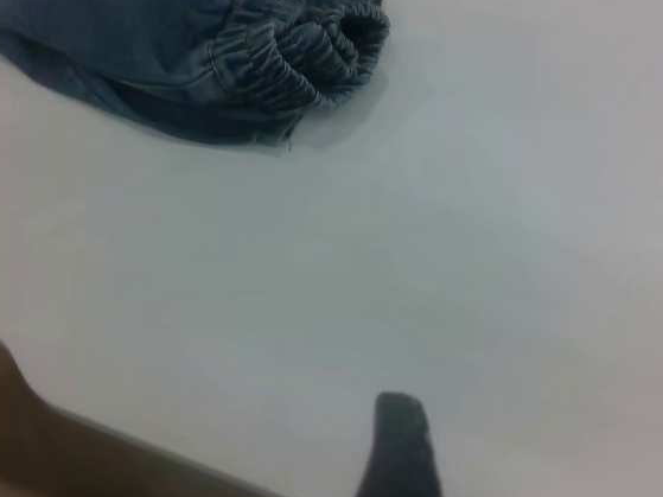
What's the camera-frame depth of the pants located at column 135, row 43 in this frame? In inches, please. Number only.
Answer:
18.6
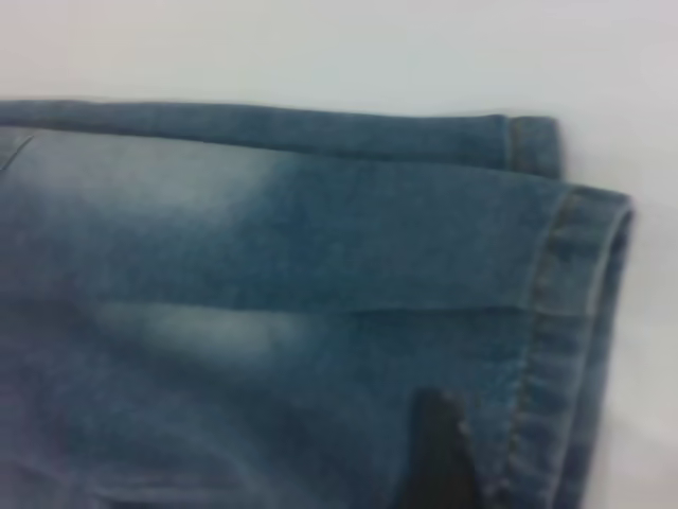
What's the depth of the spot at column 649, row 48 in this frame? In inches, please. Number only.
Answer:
9.6
